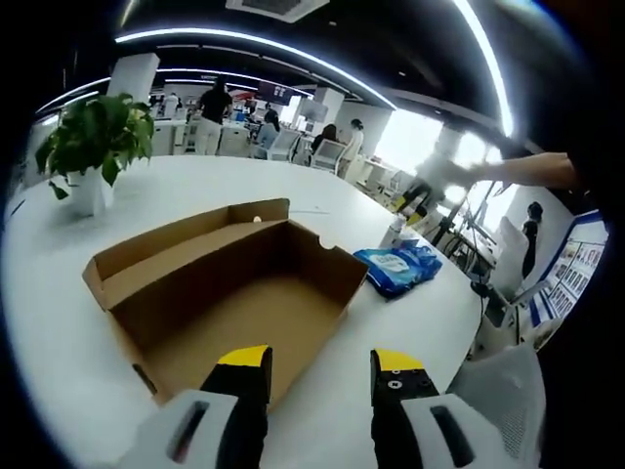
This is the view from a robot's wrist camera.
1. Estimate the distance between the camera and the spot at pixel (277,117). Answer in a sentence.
Measured from the camera, the spot at pixel (277,117) is 7 ft away.
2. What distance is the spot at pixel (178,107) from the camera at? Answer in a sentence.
The spot at pixel (178,107) has a depth from the camera of 10 ft.
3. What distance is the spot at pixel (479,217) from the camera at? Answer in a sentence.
The range from the camera to the spot at pixel (479,217) is 5 ft.
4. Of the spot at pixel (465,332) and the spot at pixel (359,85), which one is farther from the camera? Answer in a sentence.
Of the spot at pixel (359,85) and the spot at pixel (465,332), the more distant from the viewpoint is the spot at pixel (359,85).
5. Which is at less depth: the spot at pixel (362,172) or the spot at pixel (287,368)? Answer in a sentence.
Measured from the camera, the closer of the spot at pixel (362,172) and the spot at pixel (287,368) is the spot at pixel (287,368).
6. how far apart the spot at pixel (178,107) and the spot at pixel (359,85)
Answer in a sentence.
The direct distance between the spot at pixel (178,107) and the spot at pixel (359,85) works out to 14 ft.
